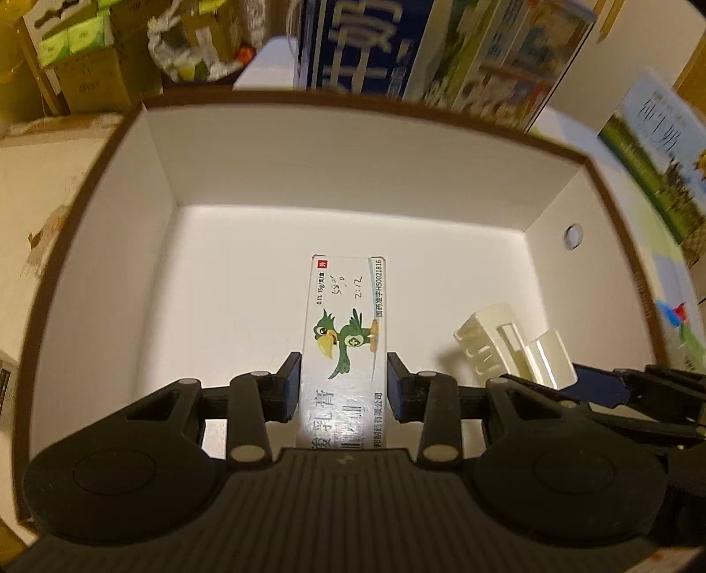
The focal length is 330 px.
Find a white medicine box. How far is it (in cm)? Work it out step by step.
Position in the image: (347, 318)
Edge pixels: (302, 350), (385, 353)
Span in the image = √((385 − 302)² + (353 − 350)²) = 83 px
Real span ≈ 3.6 cm
Distance = focal length × real span ÷ span in the image = 330 × 3.6 ÷ 83 = 14.3 cm
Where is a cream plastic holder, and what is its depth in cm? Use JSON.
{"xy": [498, 347], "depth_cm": 15.7}
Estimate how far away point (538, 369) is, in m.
0.147
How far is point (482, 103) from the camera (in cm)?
29.7
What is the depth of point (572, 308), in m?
0.231
